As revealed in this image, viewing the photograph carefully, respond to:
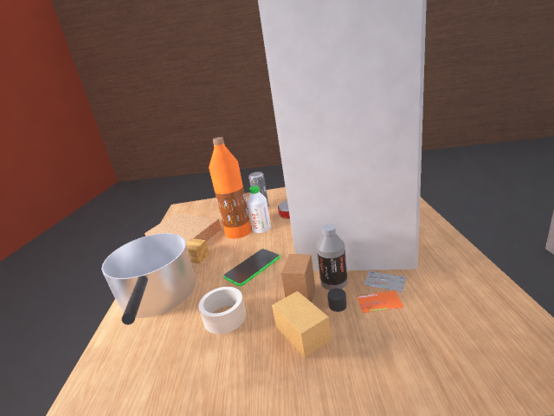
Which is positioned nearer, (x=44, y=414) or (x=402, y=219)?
(x=402, y=219)

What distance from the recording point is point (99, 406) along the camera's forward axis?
595mm

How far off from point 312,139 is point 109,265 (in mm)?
585

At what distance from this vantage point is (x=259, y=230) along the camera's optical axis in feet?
3.547

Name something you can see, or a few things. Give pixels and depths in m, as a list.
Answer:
- block (197, 250): 0.961 m
- phone (251, 267): 0.901 m
- bottle (331, 259): 0.745 m

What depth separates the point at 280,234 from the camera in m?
1.056

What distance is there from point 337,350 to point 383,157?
0.392m

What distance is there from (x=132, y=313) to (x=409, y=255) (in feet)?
1.974

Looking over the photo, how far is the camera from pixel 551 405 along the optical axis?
48.8cm

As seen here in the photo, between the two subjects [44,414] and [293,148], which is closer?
[293,148]

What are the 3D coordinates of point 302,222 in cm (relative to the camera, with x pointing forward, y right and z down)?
(80.2, 6.0, 3.4)

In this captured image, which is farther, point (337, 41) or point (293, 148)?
point (293, 148)

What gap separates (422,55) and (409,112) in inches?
3.98

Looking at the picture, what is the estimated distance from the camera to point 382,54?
621 mm

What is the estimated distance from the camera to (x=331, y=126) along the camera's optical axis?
0.693 meters

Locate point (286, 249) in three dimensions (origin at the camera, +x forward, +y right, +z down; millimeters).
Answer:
(972, 29, 118)

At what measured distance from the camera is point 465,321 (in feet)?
2.114

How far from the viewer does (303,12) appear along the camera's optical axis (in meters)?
0.613
